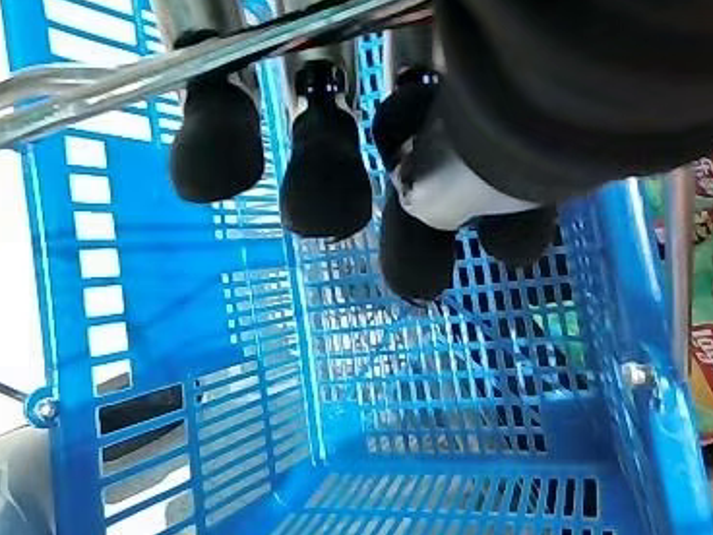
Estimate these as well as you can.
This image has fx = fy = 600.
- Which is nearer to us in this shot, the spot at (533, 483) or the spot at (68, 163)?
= spot at (68, 163)
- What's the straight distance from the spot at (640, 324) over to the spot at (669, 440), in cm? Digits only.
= 2.8
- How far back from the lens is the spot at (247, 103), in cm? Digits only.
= 12.6
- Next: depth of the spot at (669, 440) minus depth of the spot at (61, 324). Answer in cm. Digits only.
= -9.4
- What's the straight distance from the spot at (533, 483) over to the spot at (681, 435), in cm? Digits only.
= 20.6
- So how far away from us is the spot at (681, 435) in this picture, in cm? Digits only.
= 15.1
